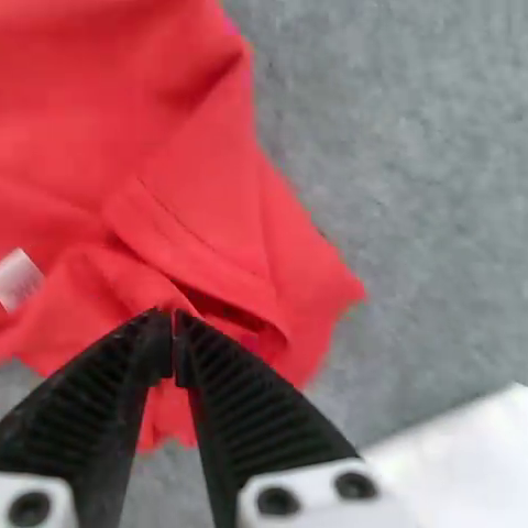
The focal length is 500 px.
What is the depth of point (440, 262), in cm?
22.5
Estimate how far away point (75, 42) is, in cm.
16.3
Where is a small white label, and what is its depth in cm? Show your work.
Position in the image: (13, 279)
Endpoints: (1, 261), (28, 297)
Apparent span = sqrt((28 - 1)**2 + (297 - 261)**2) = 45 px
Real span ~ 1.6 cm
Distance = focal length * real span / apparent span = 500 * 1.6 / 45 = 17.8 cm
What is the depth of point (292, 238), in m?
0.189
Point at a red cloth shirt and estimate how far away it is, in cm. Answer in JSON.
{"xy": [77, 132], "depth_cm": 17.3}
